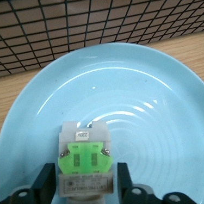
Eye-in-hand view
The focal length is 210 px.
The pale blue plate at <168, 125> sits 81 mm from the gripper's fingertips.
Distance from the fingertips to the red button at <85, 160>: 31 mm.
